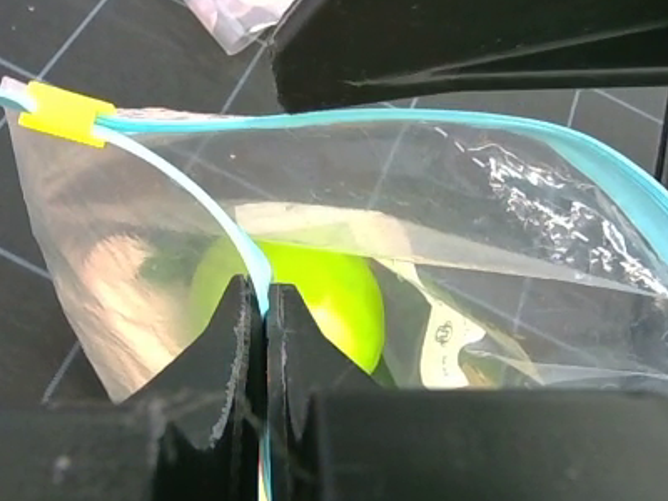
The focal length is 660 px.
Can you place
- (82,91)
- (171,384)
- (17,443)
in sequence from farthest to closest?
(82,91) → (171,384) → (17,443)

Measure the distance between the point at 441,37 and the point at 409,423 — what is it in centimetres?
7.9

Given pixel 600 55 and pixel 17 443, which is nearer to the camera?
pixel 17 443

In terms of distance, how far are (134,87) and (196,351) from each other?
337 mm

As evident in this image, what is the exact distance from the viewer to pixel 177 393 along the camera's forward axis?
83mm

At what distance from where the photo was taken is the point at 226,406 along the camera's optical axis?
0.253 feet

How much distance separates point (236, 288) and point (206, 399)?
0.054m

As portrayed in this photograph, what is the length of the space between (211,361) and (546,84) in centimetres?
6.7

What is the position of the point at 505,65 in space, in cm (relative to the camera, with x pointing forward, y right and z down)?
(10.4, 2.7, -2.9)

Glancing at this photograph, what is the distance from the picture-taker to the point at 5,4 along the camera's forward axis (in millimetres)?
394

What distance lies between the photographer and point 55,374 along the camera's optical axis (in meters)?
0.321

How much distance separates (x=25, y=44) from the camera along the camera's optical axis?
1.269ft

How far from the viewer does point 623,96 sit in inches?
19.95

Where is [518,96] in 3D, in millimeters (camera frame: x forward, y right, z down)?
(478, 132, -111)

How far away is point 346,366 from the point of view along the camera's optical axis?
0.312 feet

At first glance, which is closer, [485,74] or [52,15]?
[485,74]

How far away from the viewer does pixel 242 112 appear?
1.348 ft
